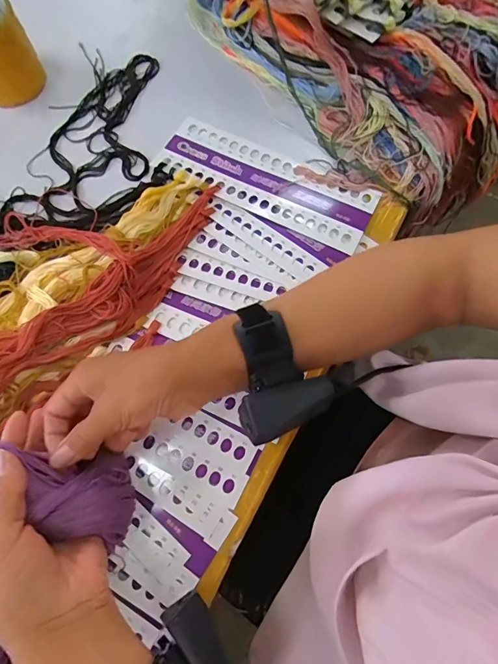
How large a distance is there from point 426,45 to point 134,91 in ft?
1.093

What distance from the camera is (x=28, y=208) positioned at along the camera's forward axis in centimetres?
43.6

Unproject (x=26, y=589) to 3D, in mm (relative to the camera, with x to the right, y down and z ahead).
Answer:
(-132, 153, 236)

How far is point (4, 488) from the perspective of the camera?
0.256 metres

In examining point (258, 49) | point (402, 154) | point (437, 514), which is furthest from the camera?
point (258, 49)

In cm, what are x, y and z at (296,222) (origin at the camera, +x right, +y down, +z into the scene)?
(5.0, -11.5, 42.0)

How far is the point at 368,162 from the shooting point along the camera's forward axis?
44.0cm

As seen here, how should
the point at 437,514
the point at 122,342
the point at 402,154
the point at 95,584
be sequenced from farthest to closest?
1. the point at 402,154
2. the point at 122,342
3. the point at 95,584
4. the point at 437,514

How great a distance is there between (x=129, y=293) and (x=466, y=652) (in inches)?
13.74

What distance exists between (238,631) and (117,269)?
400 mm

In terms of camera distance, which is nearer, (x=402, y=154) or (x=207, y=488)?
(x=207, y=488)

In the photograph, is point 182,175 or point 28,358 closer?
point 28,358

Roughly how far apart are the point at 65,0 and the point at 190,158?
346mm

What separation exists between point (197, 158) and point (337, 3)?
0.711 feet

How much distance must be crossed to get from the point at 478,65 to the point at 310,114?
173mm

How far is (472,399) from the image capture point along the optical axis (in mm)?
216

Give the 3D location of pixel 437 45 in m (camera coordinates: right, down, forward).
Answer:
(0.192, -0.292, 0.405)

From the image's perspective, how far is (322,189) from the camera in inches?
17.02

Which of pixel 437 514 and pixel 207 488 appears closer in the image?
pixel 437 514

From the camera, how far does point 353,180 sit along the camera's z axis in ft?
1.424

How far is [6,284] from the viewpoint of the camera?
388 mm

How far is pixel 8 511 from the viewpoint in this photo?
0.251m

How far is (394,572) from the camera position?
25.7 cm
